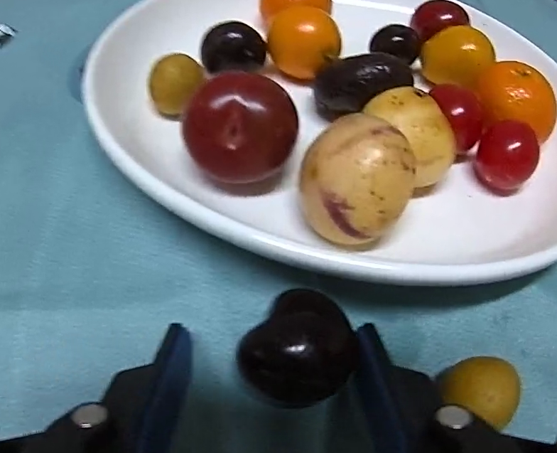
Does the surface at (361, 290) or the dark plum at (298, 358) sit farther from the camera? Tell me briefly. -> Farther: the surface at (361, 290)
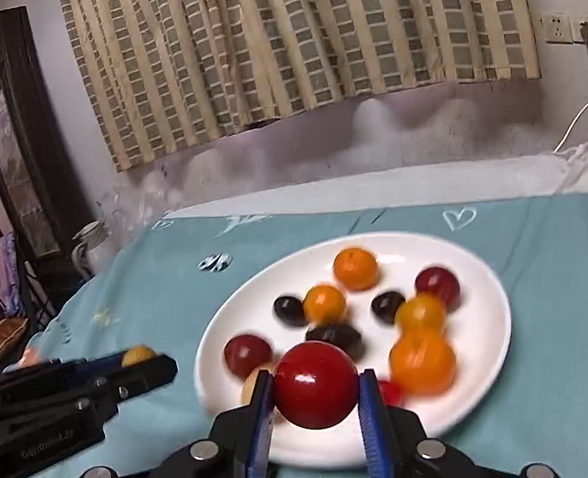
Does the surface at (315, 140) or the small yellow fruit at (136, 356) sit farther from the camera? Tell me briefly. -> Farther: the surface at (315, 140)
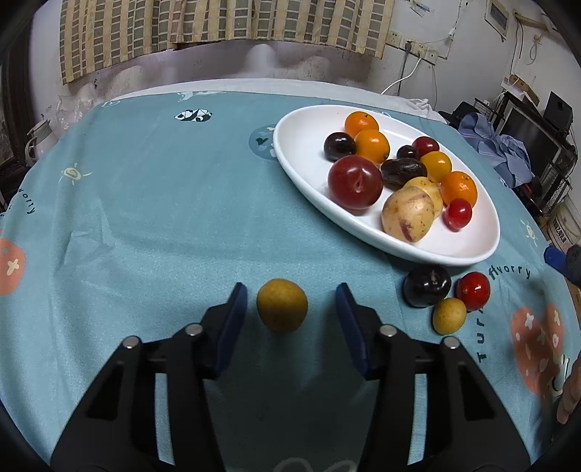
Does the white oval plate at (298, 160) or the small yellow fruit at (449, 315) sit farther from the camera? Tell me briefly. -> Farther: the white oval plate
